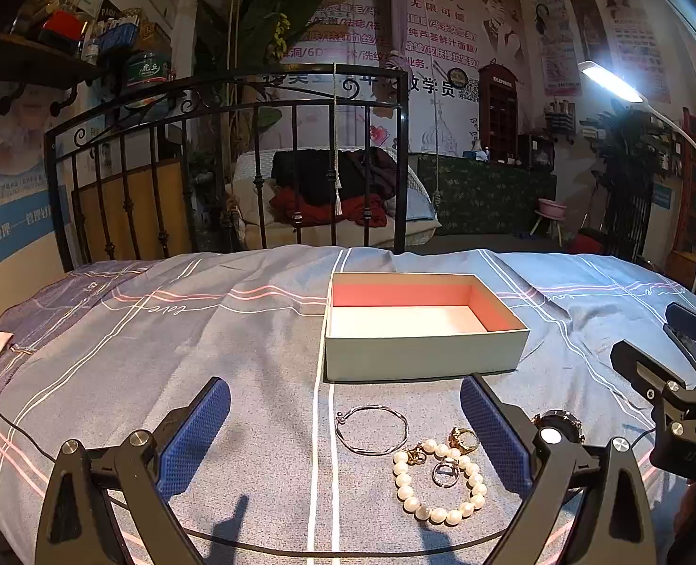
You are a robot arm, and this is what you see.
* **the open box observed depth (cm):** 35
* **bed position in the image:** x=168, y=354
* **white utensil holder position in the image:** Can't see any white utensil holder.
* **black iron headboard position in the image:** x=259, y=182
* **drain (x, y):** No drain in view.
